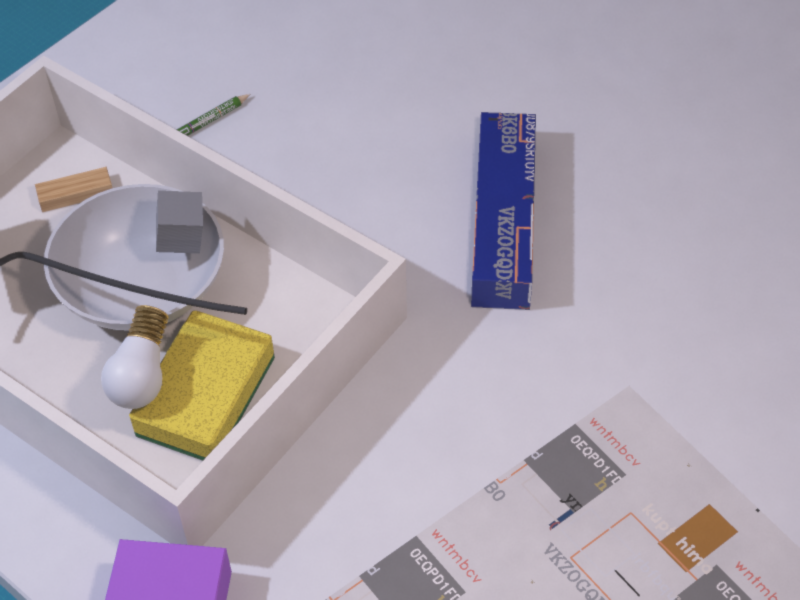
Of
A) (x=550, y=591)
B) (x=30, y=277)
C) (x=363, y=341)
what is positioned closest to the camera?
(x=550, y=591)

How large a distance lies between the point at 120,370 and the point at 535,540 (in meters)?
0.320

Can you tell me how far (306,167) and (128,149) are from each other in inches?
5.97

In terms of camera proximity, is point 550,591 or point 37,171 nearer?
point 550,591

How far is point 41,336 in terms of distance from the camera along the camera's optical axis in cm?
116.4

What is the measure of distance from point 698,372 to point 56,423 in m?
0.482

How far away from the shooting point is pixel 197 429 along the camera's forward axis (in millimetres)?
1074

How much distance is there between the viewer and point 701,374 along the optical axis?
3.724 feet

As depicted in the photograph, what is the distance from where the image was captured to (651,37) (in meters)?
1.360

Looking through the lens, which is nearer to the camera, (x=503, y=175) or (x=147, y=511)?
(x=147, y=511)

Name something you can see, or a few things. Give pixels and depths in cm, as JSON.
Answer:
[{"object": "box", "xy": [504, 212], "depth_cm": 118.8}, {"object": "sponge", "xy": [204, 385], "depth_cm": 109.7}]

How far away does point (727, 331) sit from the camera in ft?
3.802

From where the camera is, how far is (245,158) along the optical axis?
50.31 inches

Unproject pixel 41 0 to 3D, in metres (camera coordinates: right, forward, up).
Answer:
(-0.559, 2.300, 0.467)

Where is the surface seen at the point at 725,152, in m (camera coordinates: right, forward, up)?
(0.281, 1.273, 0.127)

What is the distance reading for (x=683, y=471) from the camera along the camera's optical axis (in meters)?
1.084

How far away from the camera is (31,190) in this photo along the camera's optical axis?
1.256 m

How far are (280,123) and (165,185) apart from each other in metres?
0.120
